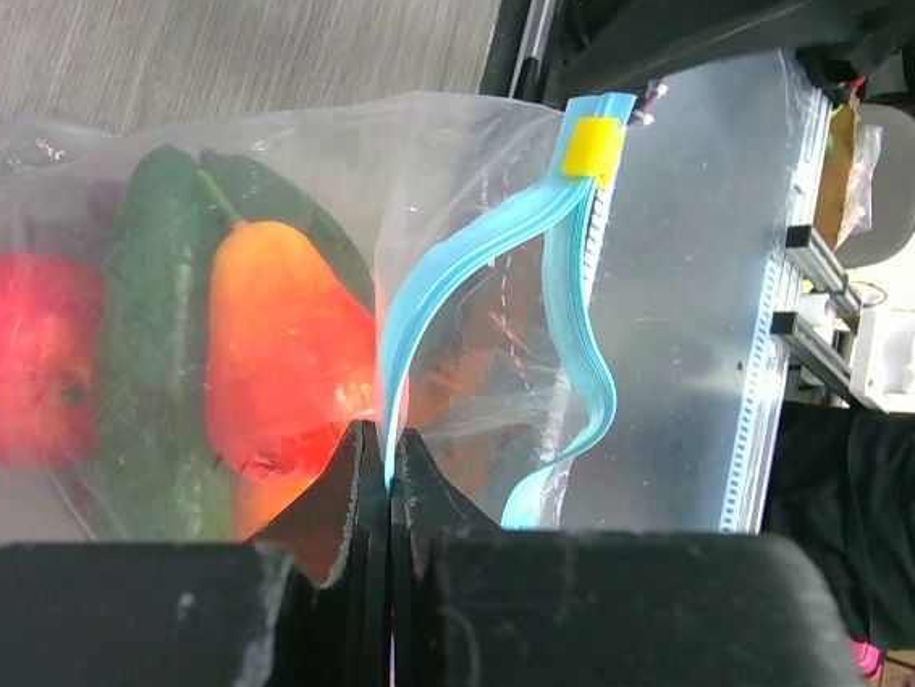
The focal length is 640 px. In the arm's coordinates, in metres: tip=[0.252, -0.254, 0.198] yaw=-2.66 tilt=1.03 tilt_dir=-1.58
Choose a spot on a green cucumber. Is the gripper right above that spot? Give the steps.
Green cucumber: pixel (165, 490)
Where the gripper would land: (309, 424)
Offset right in the image ≈ -0.024 m
Offset up in the image ≈ -0.024 m
Image right, in the arm's axes = (cos(yaw), sin(yaw)) = (cos(-2.66), sin(-2.66)) = (-0.886, -0.463)
Image up, in the arm's axes = (-sin(yaw), cos(yaw)) = (0.463, -0.886)
Move = offset right · image right + offset up · image up = -0.024 · (-0.886, -0.463) + (-0.024) · (0.463, -0.886) = (0.010, 0.032) m
Target = tip + move = (0.252, -0.254) + (0.010, 0.032) = (0.262, -0.222) m
Length of the move = √(0.010² + 0.032²) = 0.034 m
Lined up (within 0.02 m)? 0.034 ≥ 0.02, so no
